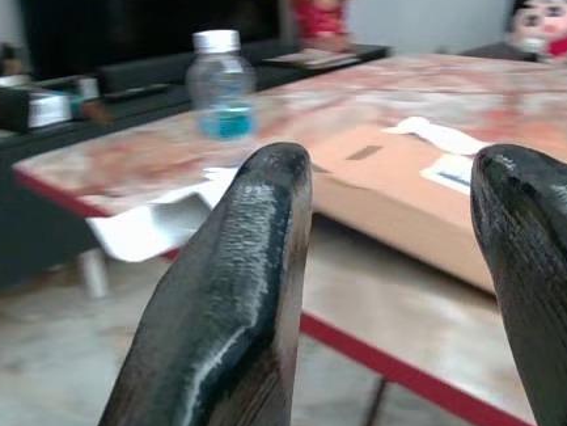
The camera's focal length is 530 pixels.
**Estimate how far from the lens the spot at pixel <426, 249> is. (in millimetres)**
Close to 324 mm.

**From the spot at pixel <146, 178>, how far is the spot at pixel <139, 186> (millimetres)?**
My estimate is 18 mm.

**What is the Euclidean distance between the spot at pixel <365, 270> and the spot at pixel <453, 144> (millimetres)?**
I'd say 196 mm.

